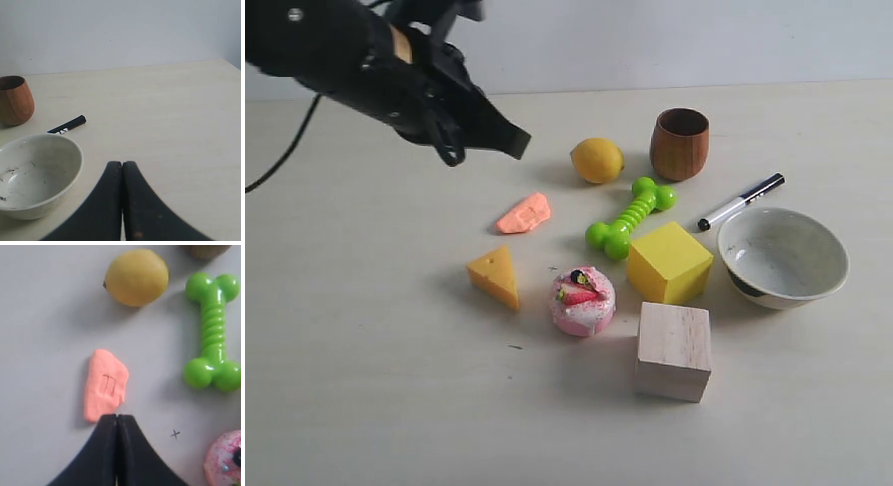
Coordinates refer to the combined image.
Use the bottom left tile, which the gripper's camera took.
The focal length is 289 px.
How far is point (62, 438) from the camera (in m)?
0.304
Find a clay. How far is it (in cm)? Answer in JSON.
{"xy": [105, 384], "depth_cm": 30.9}
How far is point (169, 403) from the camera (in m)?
0.312
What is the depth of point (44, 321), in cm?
35.3
